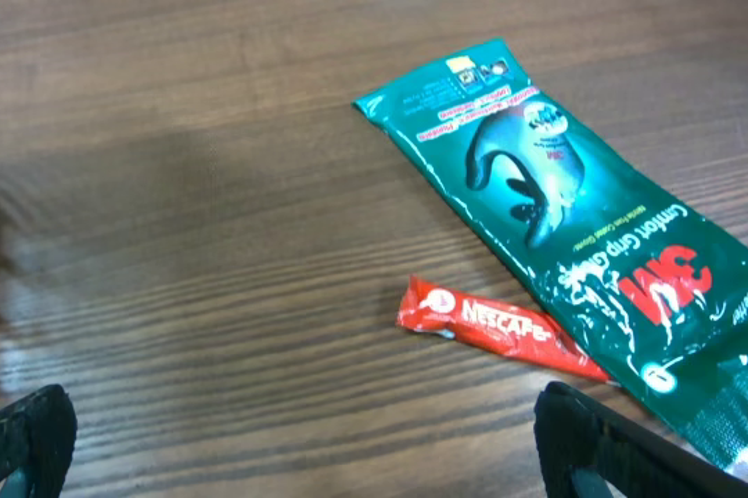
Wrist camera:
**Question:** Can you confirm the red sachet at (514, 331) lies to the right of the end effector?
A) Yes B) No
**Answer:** A

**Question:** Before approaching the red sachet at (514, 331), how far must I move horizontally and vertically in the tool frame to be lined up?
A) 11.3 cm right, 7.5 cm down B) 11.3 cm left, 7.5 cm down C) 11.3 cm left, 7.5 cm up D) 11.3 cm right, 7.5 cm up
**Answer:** A

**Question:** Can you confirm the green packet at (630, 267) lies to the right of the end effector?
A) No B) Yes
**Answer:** B

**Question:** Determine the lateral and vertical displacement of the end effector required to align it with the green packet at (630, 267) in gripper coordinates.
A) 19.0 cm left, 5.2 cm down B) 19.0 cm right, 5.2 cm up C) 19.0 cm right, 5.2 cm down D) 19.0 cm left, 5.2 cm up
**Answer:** C

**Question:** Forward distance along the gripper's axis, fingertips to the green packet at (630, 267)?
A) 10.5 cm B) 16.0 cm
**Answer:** B

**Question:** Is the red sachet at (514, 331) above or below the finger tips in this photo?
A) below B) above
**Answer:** B

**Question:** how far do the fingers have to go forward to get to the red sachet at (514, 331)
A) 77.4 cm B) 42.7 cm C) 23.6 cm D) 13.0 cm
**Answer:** D

